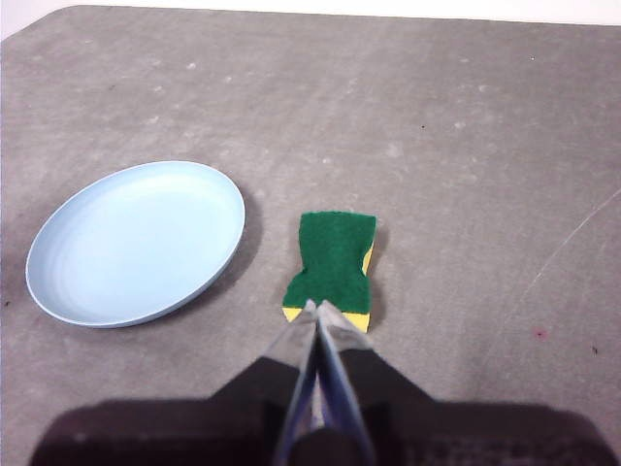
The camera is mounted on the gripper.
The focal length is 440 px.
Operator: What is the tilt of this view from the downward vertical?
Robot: 42 deg
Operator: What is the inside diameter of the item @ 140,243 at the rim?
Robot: 7.4 in
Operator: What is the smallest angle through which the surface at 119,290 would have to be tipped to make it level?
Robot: 3 deg
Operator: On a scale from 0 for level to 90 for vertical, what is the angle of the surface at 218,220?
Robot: 18 deg
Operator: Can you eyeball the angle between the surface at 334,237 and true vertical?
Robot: 81 deg
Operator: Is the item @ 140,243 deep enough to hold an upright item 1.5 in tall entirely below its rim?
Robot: no
